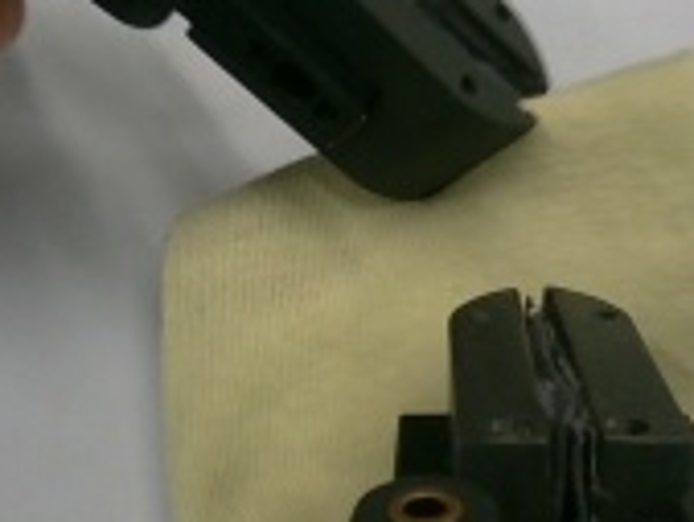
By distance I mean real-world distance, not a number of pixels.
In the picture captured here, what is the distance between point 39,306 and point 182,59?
2.49 inches

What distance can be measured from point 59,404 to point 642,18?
0.449 feet

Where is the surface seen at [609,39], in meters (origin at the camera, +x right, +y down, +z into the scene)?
(0.055, -0.046, 0.184)

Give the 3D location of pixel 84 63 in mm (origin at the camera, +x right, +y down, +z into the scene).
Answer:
(-55, -41, 200)

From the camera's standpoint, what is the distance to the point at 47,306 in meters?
0.164

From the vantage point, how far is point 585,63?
181mm

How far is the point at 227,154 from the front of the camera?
0.180 metres

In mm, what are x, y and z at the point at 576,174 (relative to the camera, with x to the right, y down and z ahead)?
(29, -11, 110)

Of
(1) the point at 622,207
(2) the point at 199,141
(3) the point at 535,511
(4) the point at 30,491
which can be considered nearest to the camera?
(3) the point at 535,511

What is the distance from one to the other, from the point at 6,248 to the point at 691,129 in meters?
0.125

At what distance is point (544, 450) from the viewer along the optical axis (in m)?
0.069

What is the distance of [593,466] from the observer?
2.73 inches

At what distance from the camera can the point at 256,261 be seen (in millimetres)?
121

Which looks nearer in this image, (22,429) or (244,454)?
(244,454)

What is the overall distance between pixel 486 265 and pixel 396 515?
0.168 ft

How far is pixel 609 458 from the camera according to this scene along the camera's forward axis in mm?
68

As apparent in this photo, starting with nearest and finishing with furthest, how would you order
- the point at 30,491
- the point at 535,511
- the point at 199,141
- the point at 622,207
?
1. the point at 535,511
2. the point at 622,207
3. the point at 30,491
4. the point at 199,141

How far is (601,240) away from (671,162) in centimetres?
1.3

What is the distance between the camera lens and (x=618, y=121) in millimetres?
110

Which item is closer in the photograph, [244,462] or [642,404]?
[642,404]

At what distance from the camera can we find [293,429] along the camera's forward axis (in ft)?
0.345

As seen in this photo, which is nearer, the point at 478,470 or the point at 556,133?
the point at 478,470

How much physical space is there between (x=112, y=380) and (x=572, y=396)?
0.315 feet
